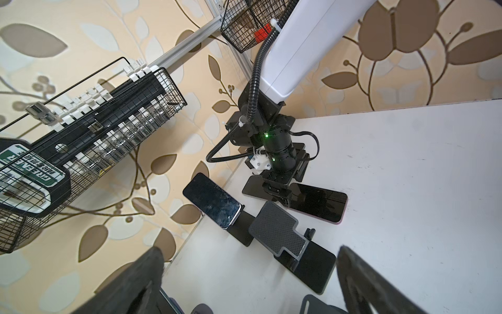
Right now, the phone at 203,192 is 37 cm from the gripper tips.
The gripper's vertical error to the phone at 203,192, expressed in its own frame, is 19 cm down.
